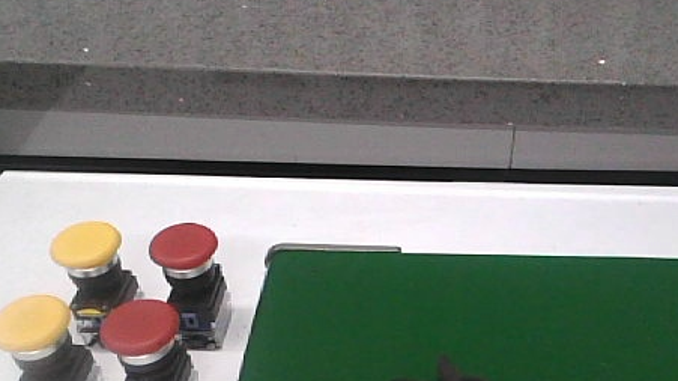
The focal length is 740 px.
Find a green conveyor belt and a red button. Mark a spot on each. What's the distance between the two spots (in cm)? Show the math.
Green conveyor belt: pixel (636, 366), depth ≈ 37.7 cm
Red button: pixel (182, 246), depth ≈ 43.2 cm
Offset in the image plane ≈ 25.8 cm
Depth offset = 43.2 - 37.7 = 5.5 cm
Distance = √(offset in the image plane² + depth offset²) = √(25.8² + 5.5²) = 26.4 cm
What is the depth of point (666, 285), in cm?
42.2
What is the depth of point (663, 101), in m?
0.555
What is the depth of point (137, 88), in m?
0.556
